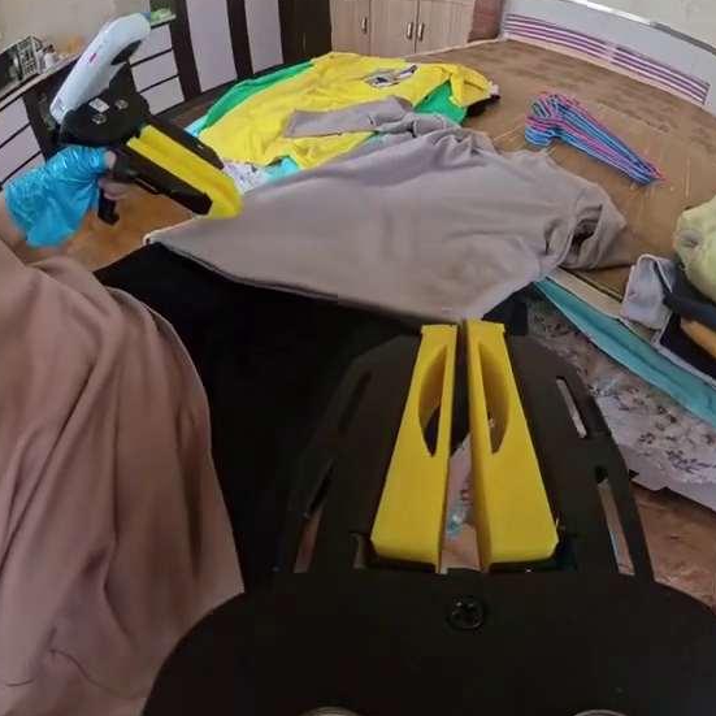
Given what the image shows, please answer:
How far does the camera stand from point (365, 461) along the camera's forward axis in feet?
0.252

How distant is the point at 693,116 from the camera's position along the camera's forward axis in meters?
1.055

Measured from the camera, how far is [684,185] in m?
0.659

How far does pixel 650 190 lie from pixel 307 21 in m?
3.601

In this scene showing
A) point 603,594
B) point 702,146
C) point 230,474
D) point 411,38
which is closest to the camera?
point 603,594

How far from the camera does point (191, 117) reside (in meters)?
2.680

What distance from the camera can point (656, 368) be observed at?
434 mm

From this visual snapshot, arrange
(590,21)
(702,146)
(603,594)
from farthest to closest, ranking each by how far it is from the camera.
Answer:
1. (590,21)
2. (702,146)
3. (603,594)

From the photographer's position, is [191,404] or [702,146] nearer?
[191,404]

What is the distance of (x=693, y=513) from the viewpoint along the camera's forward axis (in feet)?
2.384

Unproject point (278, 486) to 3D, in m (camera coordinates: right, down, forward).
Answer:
(-0.062, 0.094, 0.266)

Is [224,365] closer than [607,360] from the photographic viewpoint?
Yes

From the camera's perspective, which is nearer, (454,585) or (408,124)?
(454,585)

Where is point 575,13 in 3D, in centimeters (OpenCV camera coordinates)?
(120.2, -223.5, 135.8)

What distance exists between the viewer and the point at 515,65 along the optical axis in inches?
51.49

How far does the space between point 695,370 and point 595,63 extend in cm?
241.3

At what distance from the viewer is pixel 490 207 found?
567mm

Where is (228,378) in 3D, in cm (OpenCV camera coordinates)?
(-11.5, 1.9, 31.8)

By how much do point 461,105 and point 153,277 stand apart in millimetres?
861

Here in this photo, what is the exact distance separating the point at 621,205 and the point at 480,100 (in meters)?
0.546

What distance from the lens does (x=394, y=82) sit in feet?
2.972

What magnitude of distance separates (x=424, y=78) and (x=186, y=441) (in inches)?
39.76

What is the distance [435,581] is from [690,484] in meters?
1.056
